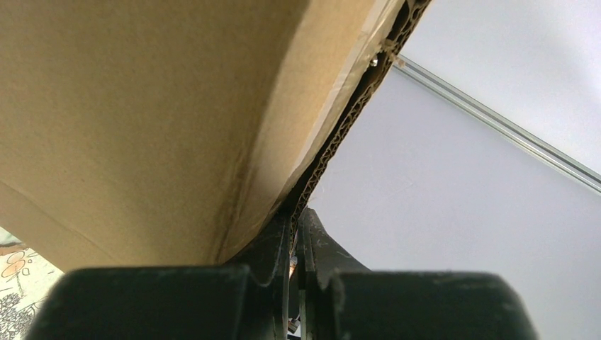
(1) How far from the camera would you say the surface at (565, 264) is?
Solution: I'd estimate 748 millimetres.
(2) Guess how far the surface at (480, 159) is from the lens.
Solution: 781 millimetres from the camera.
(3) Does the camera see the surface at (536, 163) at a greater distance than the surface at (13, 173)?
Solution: yes
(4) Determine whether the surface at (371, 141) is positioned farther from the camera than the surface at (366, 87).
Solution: yes
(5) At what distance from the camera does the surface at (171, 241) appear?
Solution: I'd estimate 95 millimetres.
